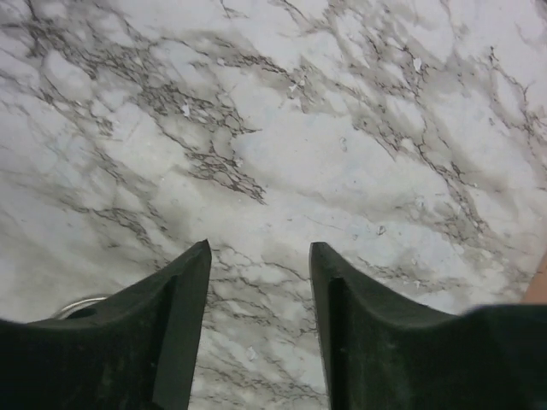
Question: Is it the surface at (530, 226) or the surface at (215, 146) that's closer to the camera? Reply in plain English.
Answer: Comparing how far the surface at (530, 226) and the surface at (215, 146) are from the camera, the nearer is the surface at (215, 146).

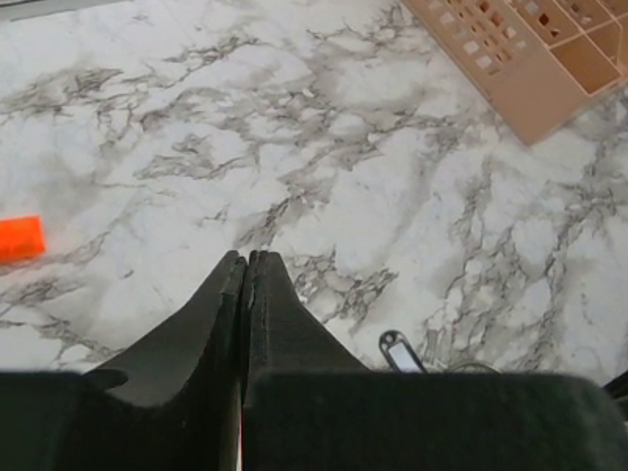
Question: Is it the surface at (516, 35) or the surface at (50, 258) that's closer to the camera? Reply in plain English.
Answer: Comparing how far the surface at (516, 35) and the surface at (50, 258) are from the camera, the nearer is the surface at (50, 258).

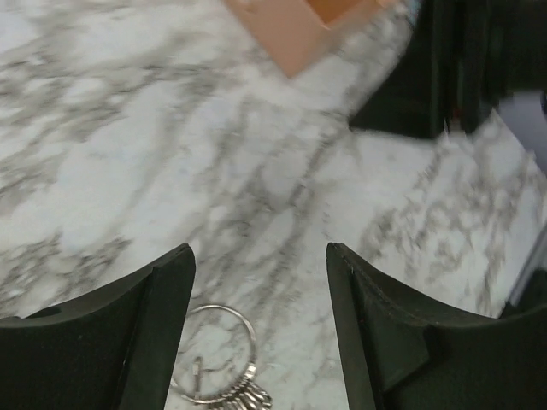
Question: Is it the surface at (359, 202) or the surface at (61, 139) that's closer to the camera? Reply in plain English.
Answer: Comparing how far the surface at (359, 202) and the surface at (61, 139) are from the camera, the nearer is the surface at (61, 139).

